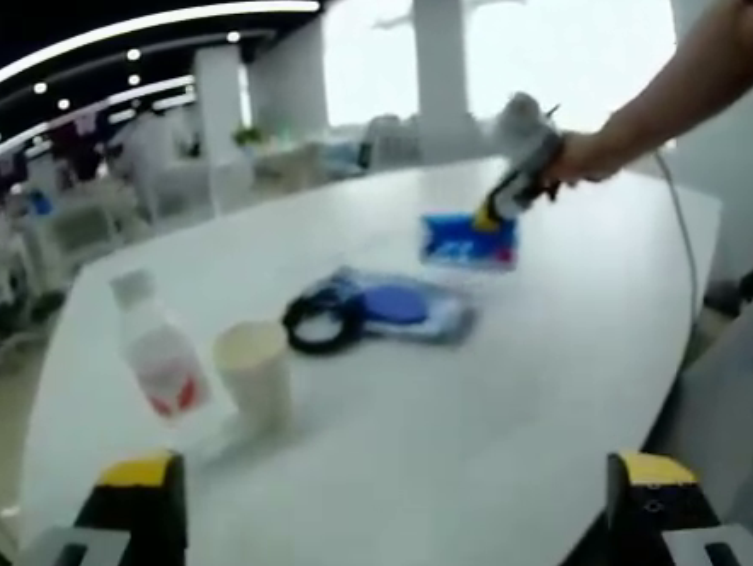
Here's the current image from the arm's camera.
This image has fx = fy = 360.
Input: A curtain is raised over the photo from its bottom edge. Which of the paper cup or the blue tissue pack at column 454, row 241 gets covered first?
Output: the paper cup
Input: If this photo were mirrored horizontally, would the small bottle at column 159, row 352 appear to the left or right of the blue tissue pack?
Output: right
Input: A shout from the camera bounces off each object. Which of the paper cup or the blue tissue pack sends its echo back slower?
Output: the blue tissue pack
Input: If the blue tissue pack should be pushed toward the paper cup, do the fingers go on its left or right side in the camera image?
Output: right
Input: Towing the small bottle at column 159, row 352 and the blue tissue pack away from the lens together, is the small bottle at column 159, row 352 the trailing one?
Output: yes
